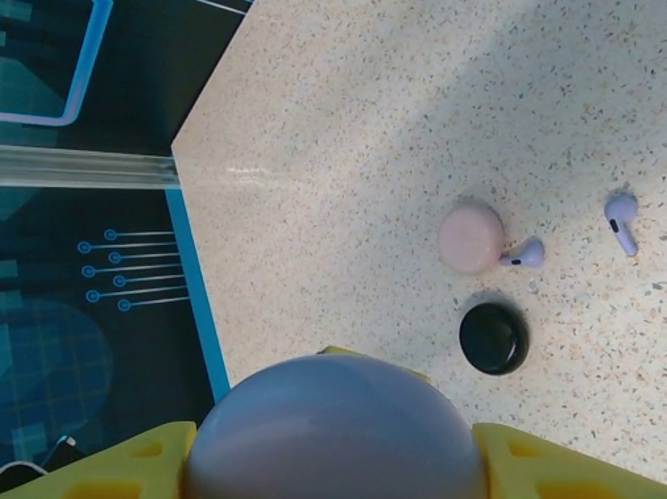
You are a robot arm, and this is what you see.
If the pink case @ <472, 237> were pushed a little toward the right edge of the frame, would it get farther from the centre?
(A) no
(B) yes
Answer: B
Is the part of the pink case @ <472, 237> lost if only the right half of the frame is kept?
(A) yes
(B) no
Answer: B
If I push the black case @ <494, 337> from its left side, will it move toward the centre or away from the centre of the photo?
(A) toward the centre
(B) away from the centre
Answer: B
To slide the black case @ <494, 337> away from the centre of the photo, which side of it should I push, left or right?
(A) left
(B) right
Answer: A
